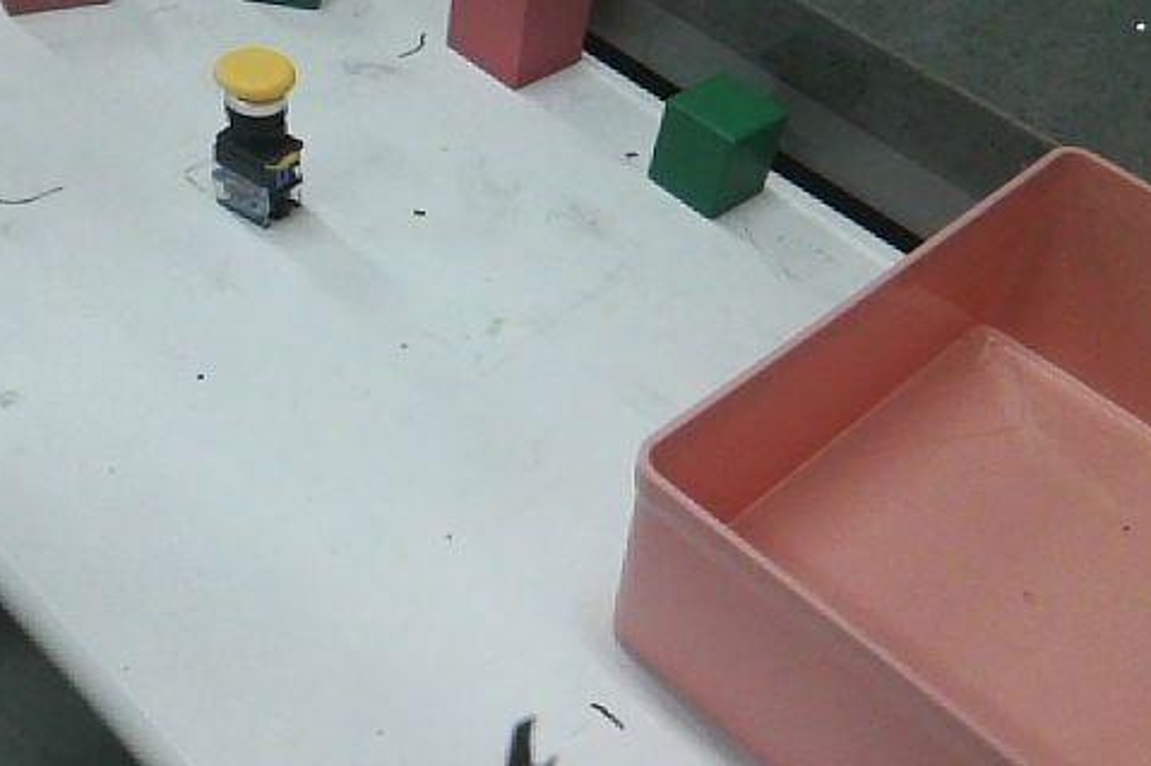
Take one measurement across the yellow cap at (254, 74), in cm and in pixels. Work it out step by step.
Physical size ≈ 3.6 cm
Endpoints: (215, 74), (294, 74)
Apparent size = 294 − 215 = 79 px
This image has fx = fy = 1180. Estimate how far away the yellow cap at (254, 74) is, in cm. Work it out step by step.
Depth = focal length × physical size / apparent size = 1180 × 3.6 / 79 = 53.8 cm
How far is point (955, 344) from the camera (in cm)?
59.5
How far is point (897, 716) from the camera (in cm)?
36.4
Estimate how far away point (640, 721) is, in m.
0.448
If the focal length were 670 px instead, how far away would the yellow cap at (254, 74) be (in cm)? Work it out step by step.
Depth = focal length × physical size / apparent size = 670 × 3.6 / 79 = 30.5 cm
